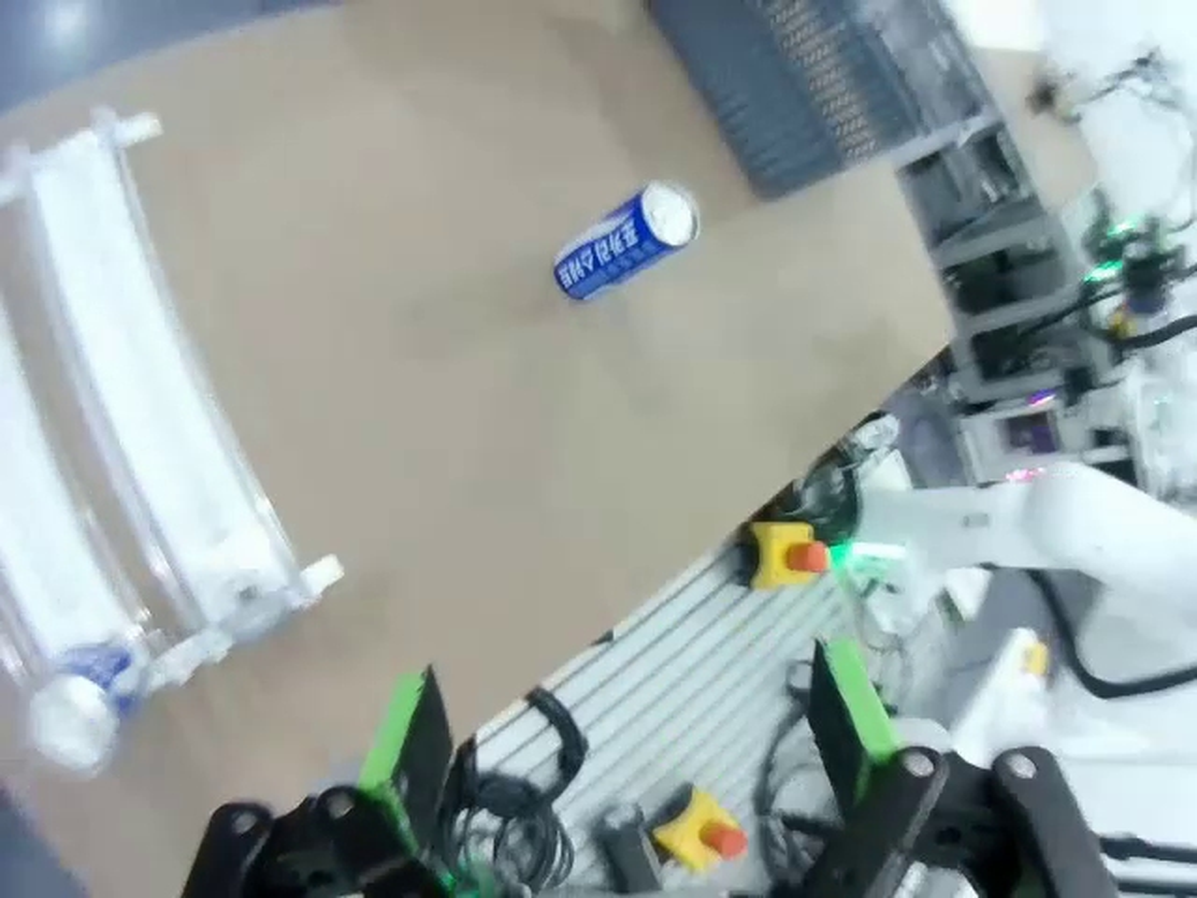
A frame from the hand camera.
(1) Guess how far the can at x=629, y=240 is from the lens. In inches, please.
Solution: Around 18.5 in.
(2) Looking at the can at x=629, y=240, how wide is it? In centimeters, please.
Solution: Around 4.9 cm.
